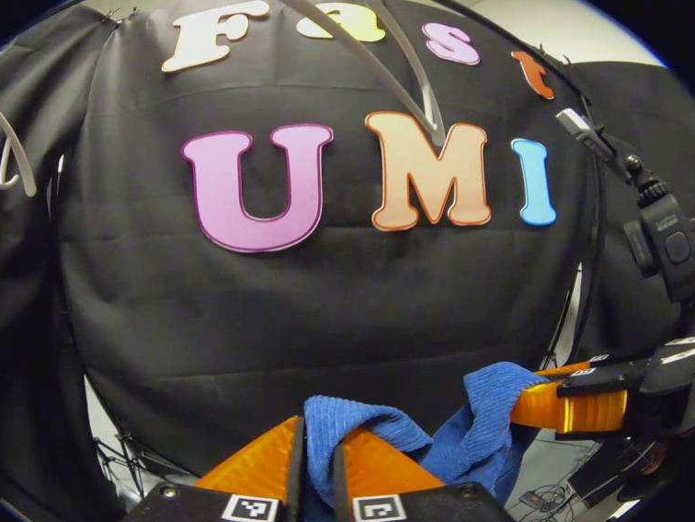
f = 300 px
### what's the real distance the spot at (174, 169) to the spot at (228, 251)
The distance is about 241 millimetres.

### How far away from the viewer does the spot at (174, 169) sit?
Roughly 520 millimetres from the viewpoint.

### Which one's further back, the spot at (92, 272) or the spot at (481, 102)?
The spot at (481, 102), by depth.

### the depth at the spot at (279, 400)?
Roughly 630 millimetres.

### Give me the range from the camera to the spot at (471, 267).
I'd say 661 millimetres.

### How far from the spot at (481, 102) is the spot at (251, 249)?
Somewhere around 738 millimetres.

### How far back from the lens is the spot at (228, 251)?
560 millimetres, roughly.

